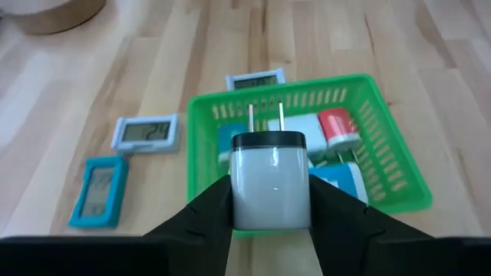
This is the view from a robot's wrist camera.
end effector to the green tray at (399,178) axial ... 0.05 m
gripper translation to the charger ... 0.00 m left / 0.01 m up / 0.02 m back
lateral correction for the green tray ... right
